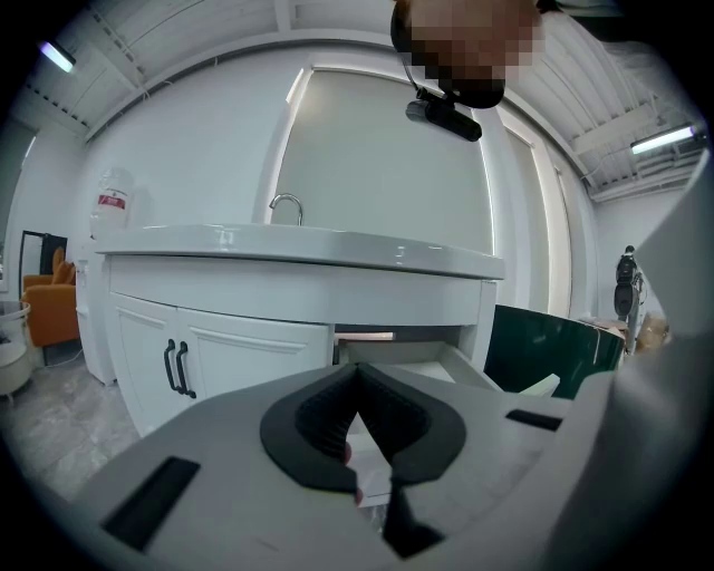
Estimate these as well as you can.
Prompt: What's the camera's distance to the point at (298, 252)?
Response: 22.9 centimetres.

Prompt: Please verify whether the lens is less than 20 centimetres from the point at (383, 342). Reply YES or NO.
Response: NO.

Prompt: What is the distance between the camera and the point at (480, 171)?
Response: 100.6 centimetres.

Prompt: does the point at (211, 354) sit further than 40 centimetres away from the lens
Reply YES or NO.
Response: NO.

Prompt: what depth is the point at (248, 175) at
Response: 66.1 centimetres.

